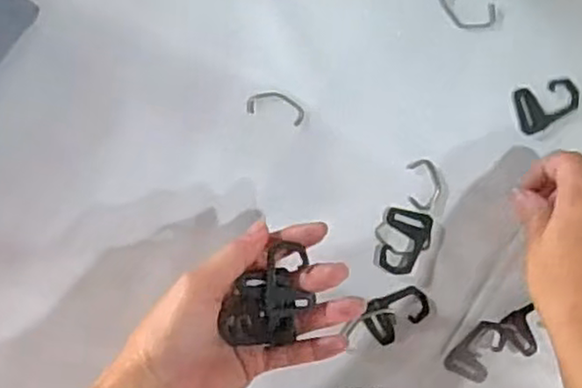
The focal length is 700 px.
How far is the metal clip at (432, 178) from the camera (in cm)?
45.1
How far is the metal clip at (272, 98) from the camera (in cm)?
43.6
